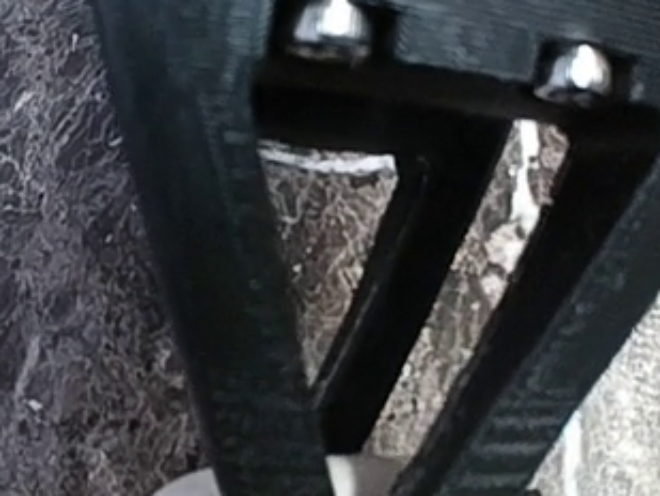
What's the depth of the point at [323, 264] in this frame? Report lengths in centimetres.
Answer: 19.4 centimetres
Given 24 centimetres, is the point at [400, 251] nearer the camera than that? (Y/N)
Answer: Y
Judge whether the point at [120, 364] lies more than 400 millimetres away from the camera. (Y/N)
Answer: N
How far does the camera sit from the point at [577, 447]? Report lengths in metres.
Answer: 0.168 metres
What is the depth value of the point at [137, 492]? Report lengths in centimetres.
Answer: 16.3 centimetres
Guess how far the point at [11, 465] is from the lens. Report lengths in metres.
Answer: 0.165 metres
